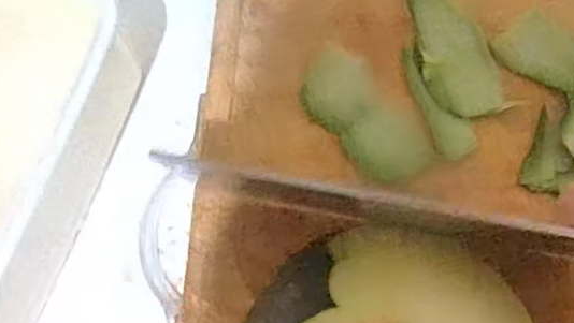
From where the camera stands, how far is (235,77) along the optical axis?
359 mm

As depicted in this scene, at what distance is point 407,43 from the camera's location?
347mm

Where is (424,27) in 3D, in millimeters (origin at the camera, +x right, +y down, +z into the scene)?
(70, -69, 347)

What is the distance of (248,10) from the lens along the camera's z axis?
0.363 m

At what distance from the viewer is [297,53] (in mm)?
354

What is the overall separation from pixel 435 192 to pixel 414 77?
0.059 metres

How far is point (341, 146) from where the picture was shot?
34.5cm

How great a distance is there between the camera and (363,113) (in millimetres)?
346

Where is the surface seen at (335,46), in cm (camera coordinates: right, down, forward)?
(2.5, -5.9, 35.1)

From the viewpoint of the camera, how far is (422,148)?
33.9 cm

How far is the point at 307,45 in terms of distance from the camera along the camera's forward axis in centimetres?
35.3

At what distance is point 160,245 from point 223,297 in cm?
5.6

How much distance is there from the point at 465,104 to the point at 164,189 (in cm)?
16.8

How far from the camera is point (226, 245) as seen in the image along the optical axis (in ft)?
1.134

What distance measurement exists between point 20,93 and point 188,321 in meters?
0.165

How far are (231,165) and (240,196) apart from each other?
0.016 meters

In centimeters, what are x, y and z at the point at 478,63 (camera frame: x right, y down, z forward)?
(9.8, -5.0, 34.4)

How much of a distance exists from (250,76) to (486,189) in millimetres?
132
